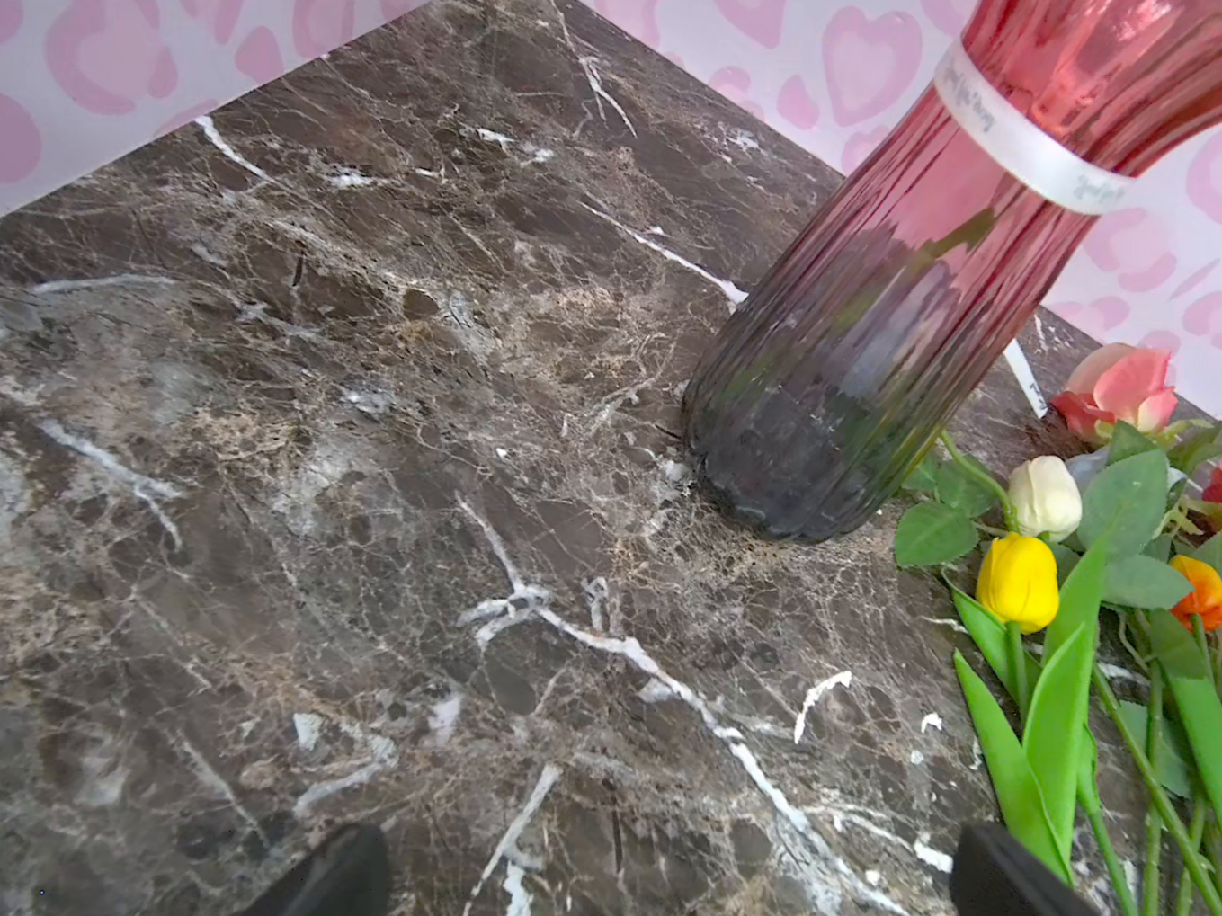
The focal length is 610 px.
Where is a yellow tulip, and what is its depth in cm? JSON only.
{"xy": [1021, 573], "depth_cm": 28.6}
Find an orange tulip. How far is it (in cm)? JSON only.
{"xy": [1206, 602], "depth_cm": 32.3}
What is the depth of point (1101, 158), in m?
0.14
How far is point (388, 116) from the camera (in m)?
0.32
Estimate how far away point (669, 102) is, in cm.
43.3
